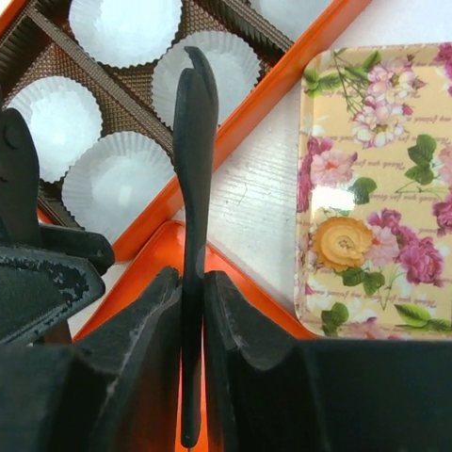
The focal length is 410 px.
Turned upside down, would this picture show the orange flower-shaped cookie on the gripper's left?
yes
Would nudging the orange flower-shaped cookie a little to the right in the camera's view make the gap between the orange flower-shaped cookie and the gripper larger or smaller?
larger
Swinging the camera left or right: which one points it more at the floral tray seen at column 431, row 153?
right
